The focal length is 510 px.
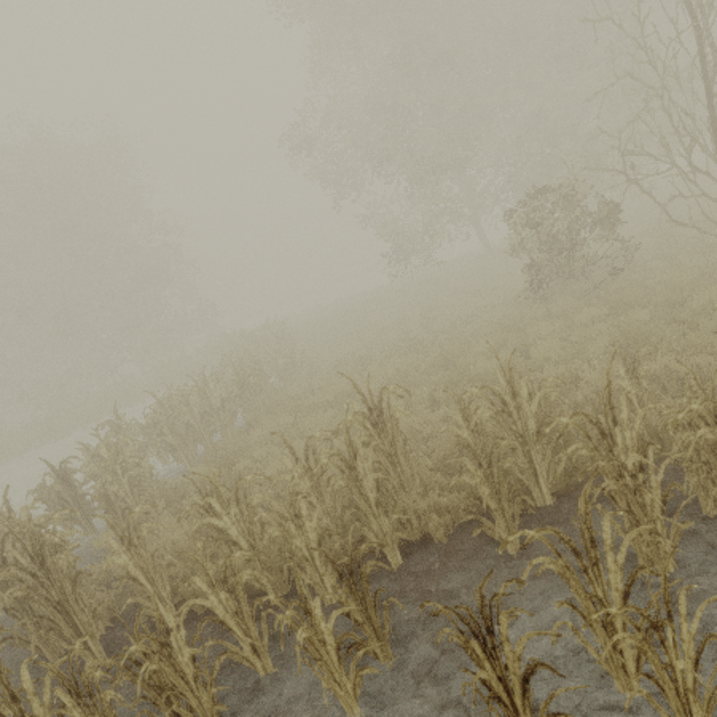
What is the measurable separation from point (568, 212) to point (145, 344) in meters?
25.7

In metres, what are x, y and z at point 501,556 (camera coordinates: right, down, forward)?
(1.45, 2.01, 5.12)

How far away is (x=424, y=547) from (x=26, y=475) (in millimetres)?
21618

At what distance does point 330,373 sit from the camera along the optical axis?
13.8 m

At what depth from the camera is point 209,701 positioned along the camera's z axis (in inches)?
166

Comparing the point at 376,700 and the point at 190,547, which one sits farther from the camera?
the point at 190,547

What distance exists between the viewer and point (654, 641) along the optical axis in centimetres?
367

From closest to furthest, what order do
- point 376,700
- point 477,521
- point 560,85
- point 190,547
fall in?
point 376,700
point 477,521
point 190,547
point 560,85

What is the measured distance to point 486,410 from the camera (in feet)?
17.8

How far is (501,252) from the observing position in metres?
25.8

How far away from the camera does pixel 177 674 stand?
416 centimetres

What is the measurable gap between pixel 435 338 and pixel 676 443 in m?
9.75

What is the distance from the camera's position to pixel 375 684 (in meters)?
4.28

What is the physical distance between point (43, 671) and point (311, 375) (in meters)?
10.6

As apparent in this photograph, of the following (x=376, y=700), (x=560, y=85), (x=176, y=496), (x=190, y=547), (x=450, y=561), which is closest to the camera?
(x=376, y=700)

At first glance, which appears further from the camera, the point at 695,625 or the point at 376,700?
the point at 376,700

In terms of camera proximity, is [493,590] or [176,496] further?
[176,496]

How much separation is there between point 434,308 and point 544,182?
892 cm

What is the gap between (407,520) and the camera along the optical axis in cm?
620

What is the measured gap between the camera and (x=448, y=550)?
5538 millimetres

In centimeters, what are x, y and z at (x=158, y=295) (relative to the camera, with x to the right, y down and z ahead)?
(-1233, -387, 3175)

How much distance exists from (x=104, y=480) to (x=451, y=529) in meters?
7.12
